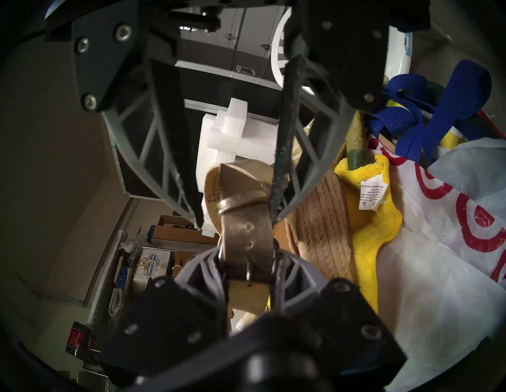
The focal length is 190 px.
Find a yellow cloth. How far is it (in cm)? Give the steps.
Pixel: (373, 227)
Endpoints: (352, 237), (399, 227)
Size in the image = √((399 - 352)² + (237 - 227)²) = 48 px
Physical size ≈ 3.8 cm
Distance from the camera = focal length × physical size / size in the image = 190 × 3.8 / 48 = 15.0 cm
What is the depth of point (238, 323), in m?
0.319
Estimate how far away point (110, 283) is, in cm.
184.3
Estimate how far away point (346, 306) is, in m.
0.062
